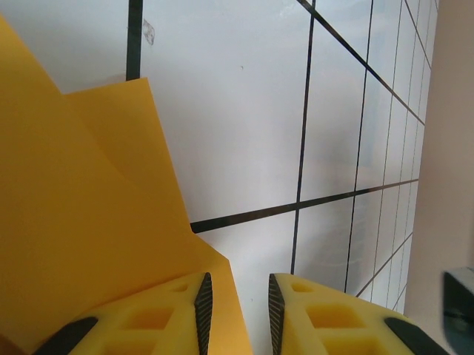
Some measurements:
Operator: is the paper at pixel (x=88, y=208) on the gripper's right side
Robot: no
